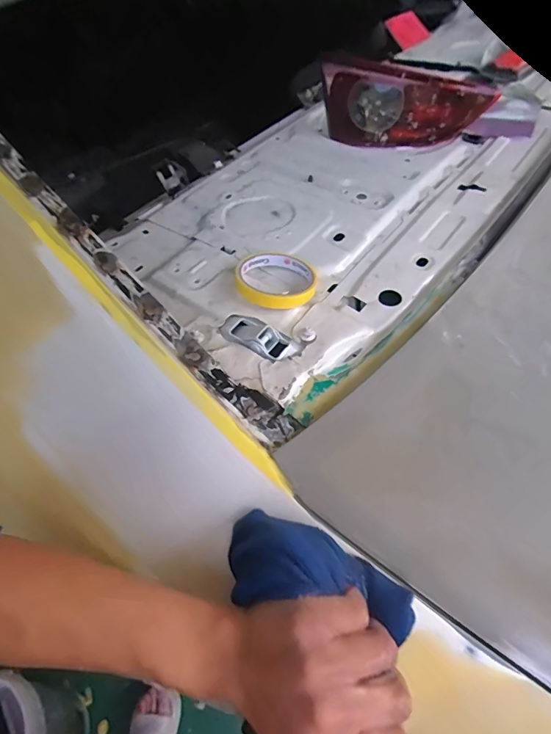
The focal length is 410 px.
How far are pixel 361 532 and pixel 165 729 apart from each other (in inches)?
42.81

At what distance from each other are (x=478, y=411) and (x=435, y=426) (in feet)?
0.151

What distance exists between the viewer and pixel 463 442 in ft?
1.144

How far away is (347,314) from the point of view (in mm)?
433

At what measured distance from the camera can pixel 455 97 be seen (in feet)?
2.048

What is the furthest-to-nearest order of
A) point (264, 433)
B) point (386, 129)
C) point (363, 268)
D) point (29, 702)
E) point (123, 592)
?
point (29, 702)
point (386, 129)
point (363, 268)
point (264, 433)
point (123, 592)

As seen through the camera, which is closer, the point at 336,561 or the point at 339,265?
the point at 336,561

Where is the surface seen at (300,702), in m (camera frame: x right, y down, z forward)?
(0.014, 0.186, 0.230)

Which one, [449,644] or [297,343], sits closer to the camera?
[449,644]

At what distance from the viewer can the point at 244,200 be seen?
0.566m

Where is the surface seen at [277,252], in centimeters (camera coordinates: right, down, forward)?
(0.2, -13.5, 49.1)

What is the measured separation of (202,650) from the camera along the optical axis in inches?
10.58

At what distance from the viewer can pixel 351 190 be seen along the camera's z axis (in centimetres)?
57.6

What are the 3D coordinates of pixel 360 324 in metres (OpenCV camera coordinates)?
(0.087, -0.043, 0.424)

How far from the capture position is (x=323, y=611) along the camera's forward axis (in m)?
0.252

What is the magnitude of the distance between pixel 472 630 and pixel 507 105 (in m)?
0.745

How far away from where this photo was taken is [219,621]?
0.278 metres

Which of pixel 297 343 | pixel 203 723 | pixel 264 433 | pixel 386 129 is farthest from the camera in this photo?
pixel 203 723

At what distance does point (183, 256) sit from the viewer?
1.639 ft

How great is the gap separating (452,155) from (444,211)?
157 mm

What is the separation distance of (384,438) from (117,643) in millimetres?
237

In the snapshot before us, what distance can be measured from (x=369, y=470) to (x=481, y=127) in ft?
2.016

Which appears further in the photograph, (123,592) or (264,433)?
(264,433)
